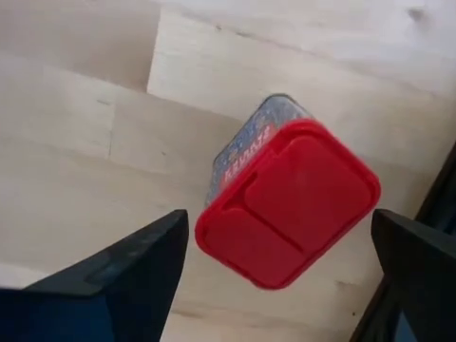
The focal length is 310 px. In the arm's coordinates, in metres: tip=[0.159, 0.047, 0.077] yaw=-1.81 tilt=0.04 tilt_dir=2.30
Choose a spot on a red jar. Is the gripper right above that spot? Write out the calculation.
Red jar: at (285, 201)
Spot straight below the gripper: (286, 218)
Error right in the picture ≈ 0.000 m
Error up in the picture ≈ 0.006 m
Picture right, in the arm's axes = (cos(yaw), sin(yaw)) = (cos(-1.81), sin(-1.81)) = (-0.237, -0.972)
Picture up, in the arm's axes = (-sin(yaw), cos(yaw)) = (0.972, -0.237)
Move = error right × picture right + error up × picture up = 0.000 × (-0.237, -0.972) + 0.006 × (0.972, -0.237) = (0.006, -0.001) m
Target = tip + move = (0.159, 0.047) + (0.006, -0.001) = (0.165, 0.046) m
Length of the move = √(0.006² + (-0.001)²) = 0.006 m
Lined up (within 0.02 m)? 0.006 < 0.02, so yes
